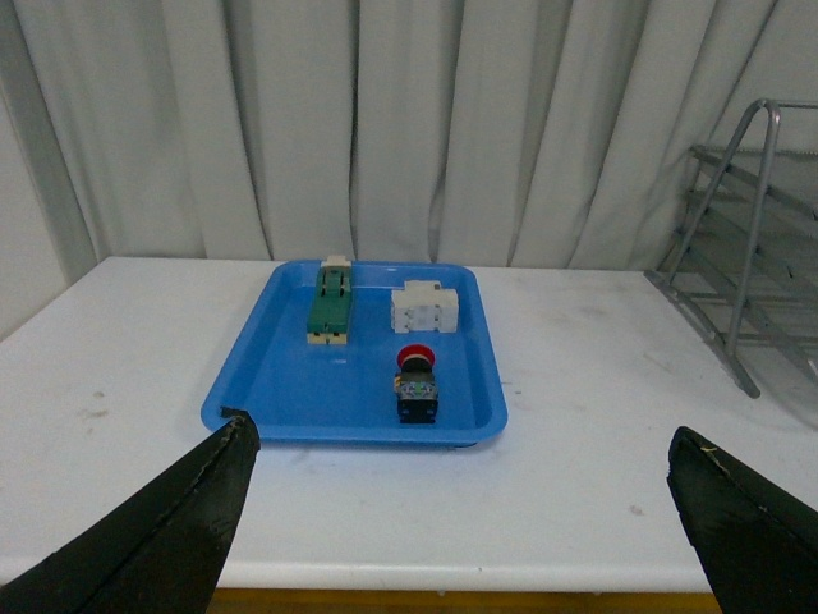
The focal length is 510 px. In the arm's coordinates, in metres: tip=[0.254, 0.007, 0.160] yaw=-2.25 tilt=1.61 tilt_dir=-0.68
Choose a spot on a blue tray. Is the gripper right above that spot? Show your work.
Blue tray: pixel (289, 383)
Where the gripper would land: below the picture
Offset right in the picture: about -0.118 m
Offset up in the picture: about 0.334 m
Picture right, in the arm's axes = (cos(yaw), sin(yaw)) = (cos(-2.25), sin(-2.25)) = (-0.628, -0.778)
Picture up, in the arm's axes = (-sin(yaw), cos(yaw)) = (0.778, -0.628)
Move = offset right * picture right + offset up * picture up = -0.118 * (-0.628, -0.778) + 0.334 * (0.778, -0.628) = (0.334, -0.118) m
Target = tip + move = (0.254, 0.007) + (0.334, -0.118) = (0.588, -0.111) m
Distance to move = sqrt(0.334^2 + (-0.118)^2) = 0.354 m
Lined up (within 0.02 m)? 0.354 >= 0.02, so no
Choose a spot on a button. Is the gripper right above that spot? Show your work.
Button: pixel (417, 383)
Where the gripper would land: below the picture
Offset right in the picture: about 0.006 m
Offset up in the picture: about 0.298 m
Picture right, in the arm's axes = (cos(yaw), sin(yaw)) = (cos(-2.25), sin(-2.25)) = (-0.628, -0.778)
Picture up, in the arm's axes = (-sin(yaw), cos(yaw)) = (0.778, -0.628)
Move = offset right * picture right + offset up * picture up = 0.006 * (-0.628, -0.778) + 0.298 * (0.778, -0.628) = (0.228, -0.192) m
Target = tip + move = (0.254, 0.007) + (0.228, -0.192) = (0.482, -0.185) m
Distance to move = sqrt(0.228^2 + (-0.192)^2) = 0.298 m
Lined up (within 0.02 m)? 0.298 >= 0.02, so no
